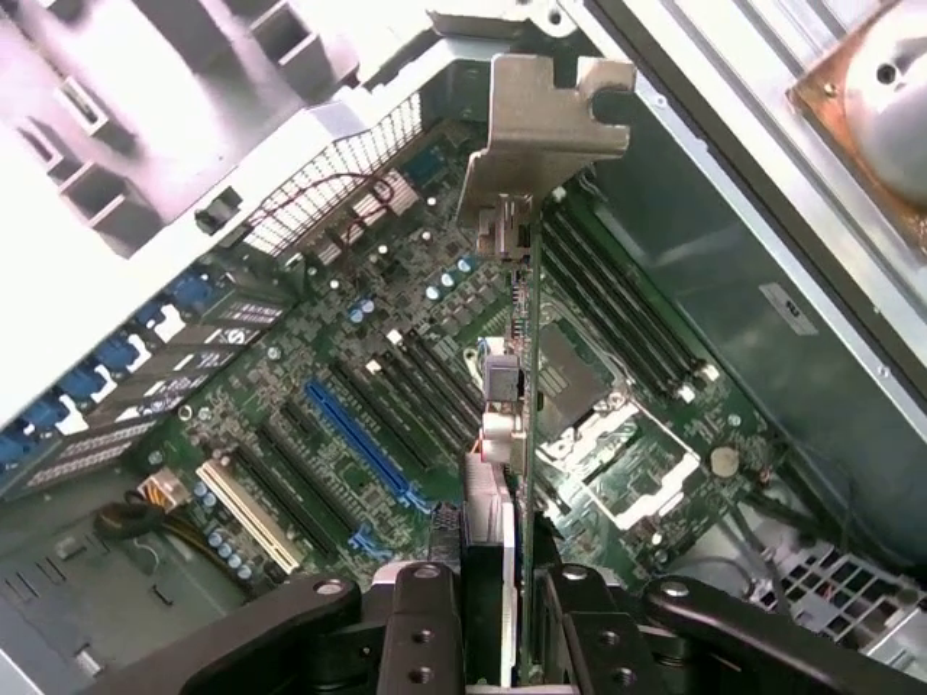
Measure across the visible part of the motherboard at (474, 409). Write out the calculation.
Physical size ≈ 31.3 cm
Opposite edges: (263, 587), (640, 271)
Size in the image = √((640 - 263)² + (587 - 271)²) = 492 px
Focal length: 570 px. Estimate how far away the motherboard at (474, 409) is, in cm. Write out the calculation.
Distance from the camera = focal length · physical size / size in the image = 570 · 31.3 / 492 = 36.3 cm
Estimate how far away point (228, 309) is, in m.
0.267
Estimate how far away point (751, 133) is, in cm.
39.2
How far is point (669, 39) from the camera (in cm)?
38.7
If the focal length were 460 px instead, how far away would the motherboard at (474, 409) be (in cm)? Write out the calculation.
Distance from the camera = focal length · physical size / size in the image = 460 · 31.3 / 492 = 29.3 cm
